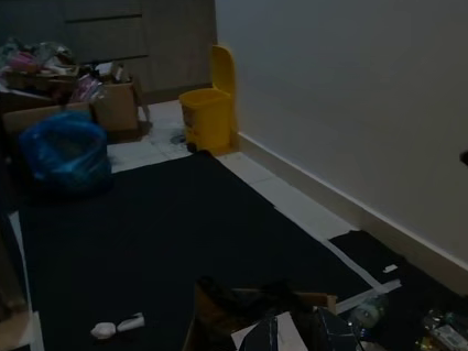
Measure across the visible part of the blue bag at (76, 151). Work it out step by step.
Physical size: about 21.7 cm
Opposite edges: (30, 167), (106, 142)
Apparent size = sqrt((106 - 30)^2 + (167 - 142)^2) = 80 px
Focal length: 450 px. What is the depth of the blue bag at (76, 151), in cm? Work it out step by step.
Distance = focal length * physical size / apparent size = 450 * 21.7 / 80 = 122.1 cm
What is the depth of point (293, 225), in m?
1.210
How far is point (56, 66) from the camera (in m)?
1.445
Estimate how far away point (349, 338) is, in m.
0.095
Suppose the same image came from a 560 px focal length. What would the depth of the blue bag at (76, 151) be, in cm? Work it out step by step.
Distance = focal length * physical size / apparent size = 560 * 21.7 / 80 = 151.9 cm
